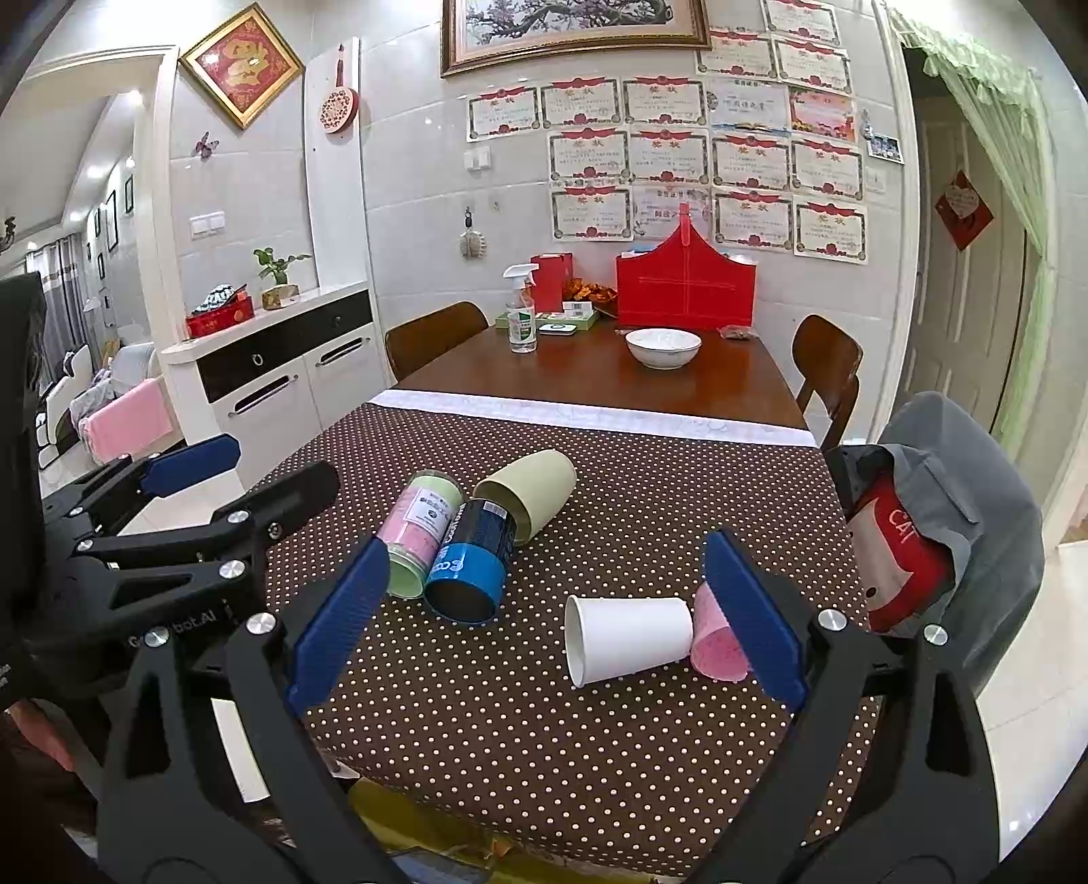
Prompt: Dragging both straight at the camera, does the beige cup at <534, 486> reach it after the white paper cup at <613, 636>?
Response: yes

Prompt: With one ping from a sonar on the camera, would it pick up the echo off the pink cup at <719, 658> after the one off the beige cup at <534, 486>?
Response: no

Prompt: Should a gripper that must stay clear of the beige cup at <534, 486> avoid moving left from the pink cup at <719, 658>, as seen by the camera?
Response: yes

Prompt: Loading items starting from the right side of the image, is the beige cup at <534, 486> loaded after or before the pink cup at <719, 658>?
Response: after

